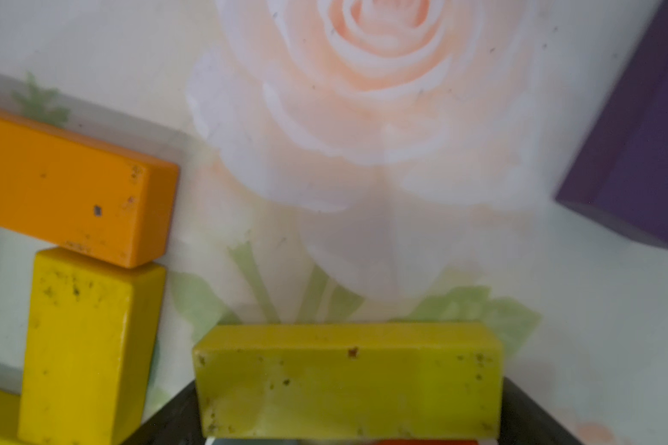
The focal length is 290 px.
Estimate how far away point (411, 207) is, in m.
0.090
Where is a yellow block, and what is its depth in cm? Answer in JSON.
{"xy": [400, 380], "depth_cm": 8.3}
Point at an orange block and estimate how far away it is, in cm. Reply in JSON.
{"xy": [35, 178], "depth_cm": 8.0}
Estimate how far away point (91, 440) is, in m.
0.093
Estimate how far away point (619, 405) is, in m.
0.097
